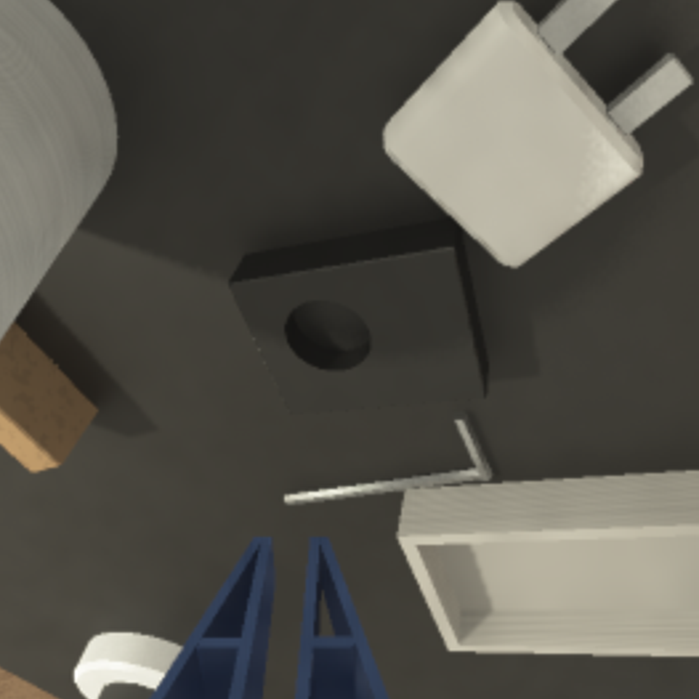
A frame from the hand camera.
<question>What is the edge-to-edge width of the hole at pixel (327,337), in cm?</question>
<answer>2.4 cm</answer>
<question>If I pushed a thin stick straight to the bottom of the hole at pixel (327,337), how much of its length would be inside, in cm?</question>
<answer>0.9 cm</answer>
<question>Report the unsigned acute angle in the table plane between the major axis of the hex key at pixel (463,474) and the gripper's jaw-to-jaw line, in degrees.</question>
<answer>24 degrees</answer>
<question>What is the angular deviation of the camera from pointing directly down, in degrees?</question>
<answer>40 degrees</answer>
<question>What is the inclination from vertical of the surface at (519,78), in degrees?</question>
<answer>90 degrees</answer>
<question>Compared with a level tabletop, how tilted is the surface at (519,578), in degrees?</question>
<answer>0 degrees</answer>
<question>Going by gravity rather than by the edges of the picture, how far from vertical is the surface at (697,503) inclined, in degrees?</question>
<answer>0 degrees</answer>
